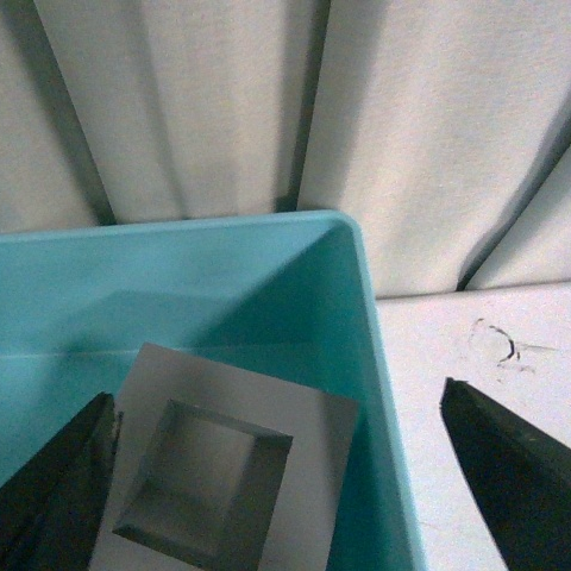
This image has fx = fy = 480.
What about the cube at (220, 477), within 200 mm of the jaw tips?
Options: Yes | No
Yes
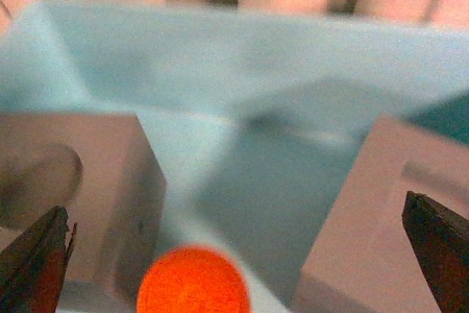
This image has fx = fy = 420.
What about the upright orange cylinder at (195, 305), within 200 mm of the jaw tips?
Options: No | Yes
Yes
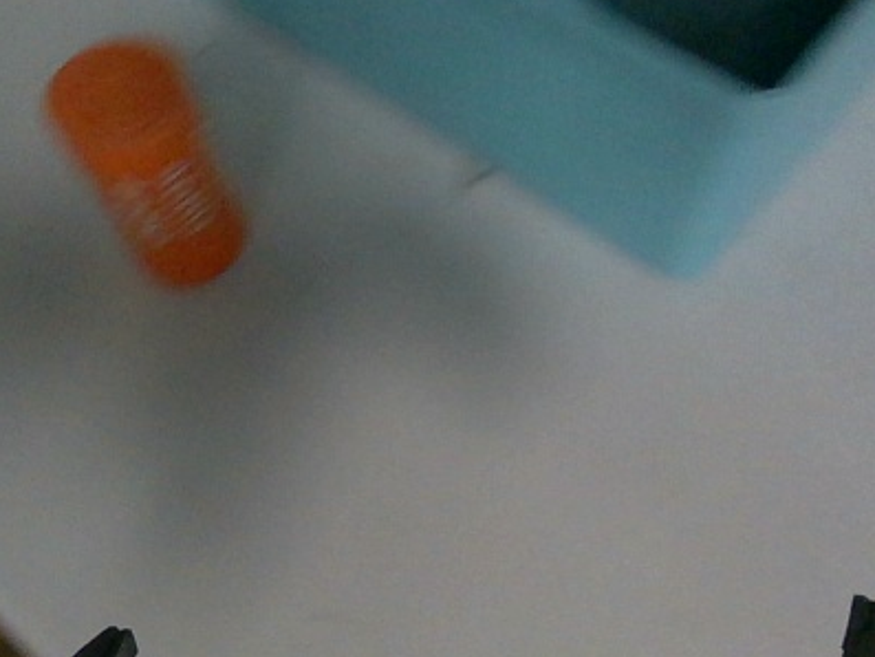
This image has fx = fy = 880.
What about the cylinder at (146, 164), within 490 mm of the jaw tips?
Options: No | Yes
Yes
